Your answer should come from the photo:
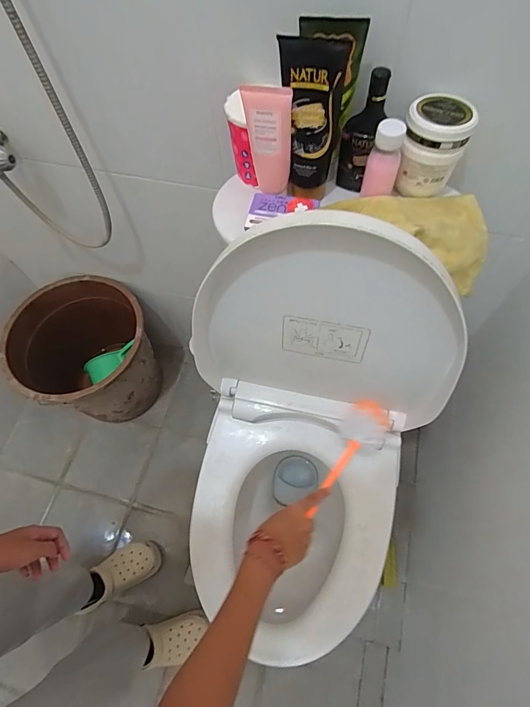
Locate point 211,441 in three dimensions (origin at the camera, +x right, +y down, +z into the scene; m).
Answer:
(-0.105, 0.173, 0.753)

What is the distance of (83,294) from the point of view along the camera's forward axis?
113.4 cm

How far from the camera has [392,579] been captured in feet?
3.21

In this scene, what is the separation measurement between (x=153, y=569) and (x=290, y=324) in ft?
2.94

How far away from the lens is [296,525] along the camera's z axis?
0.52 metres

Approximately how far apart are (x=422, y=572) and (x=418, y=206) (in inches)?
34.23

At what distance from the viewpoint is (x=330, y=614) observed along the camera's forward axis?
61.8cm

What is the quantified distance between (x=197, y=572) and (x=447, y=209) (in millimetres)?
682

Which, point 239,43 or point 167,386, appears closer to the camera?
point 239,43

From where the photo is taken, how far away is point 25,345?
1114mm

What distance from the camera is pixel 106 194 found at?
0.77 metres

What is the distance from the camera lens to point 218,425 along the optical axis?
76.2 cm

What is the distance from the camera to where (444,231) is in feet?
1.57

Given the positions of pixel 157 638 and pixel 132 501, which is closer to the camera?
pixel 157 638

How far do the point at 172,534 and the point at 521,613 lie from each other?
34.61 inches

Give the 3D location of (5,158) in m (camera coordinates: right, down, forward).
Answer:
(-0.474, -0.355, 0.698)

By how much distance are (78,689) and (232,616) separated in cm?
37.5

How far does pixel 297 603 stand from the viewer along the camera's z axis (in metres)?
0.74

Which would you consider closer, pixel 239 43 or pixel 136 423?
pixel 239 43

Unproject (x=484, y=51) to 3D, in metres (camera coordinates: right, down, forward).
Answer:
(0.265, -0.364, 0.460)

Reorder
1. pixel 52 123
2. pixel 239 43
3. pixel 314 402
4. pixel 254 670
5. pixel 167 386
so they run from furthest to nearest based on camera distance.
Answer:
pixel 167 386 → pixel 254 670 → pixel 52 123 → pixel 314 402 → pixel 239 43

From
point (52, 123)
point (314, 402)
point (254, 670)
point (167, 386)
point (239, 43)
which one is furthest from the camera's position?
point (167, 386)

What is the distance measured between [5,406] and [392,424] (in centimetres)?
125.5
